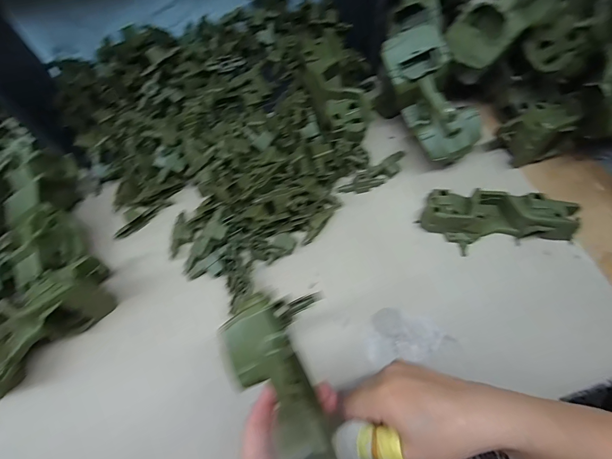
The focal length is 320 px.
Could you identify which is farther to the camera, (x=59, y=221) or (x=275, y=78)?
(x=275, y=78)

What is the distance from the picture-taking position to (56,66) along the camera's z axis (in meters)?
0.514

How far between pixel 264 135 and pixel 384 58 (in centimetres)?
18.7

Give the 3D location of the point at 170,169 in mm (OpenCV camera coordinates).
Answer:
(-186, -82, 442)

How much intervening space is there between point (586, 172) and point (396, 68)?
0.301 metres

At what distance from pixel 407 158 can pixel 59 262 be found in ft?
1.567

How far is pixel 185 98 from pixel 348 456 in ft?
1.667

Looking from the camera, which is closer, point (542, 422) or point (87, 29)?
point (542, 422)

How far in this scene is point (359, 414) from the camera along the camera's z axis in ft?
0.839

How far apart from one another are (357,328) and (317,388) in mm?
110

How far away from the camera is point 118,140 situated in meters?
0.486

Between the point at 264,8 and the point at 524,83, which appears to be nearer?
the point at 524,83

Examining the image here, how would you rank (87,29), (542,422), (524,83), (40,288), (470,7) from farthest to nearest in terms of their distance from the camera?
1. (87,29)
2. (524,83)
3. (470,7)
4. (40,288)
5. (542,422)

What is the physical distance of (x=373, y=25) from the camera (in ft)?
1.570

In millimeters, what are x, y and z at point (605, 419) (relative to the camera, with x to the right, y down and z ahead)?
(242, 154, 260)

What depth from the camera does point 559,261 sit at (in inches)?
15.35

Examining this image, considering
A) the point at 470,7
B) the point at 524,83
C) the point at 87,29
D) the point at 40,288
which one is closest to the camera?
the point at 40,288

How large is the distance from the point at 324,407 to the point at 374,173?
30.1 cm

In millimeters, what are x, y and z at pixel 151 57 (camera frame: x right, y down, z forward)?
(-240, -268, 498)

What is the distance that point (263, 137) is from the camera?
1.470 feet

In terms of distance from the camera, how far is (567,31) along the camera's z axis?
14.54 inches

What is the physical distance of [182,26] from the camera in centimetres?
53.2

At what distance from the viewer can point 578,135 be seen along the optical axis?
0.413 m
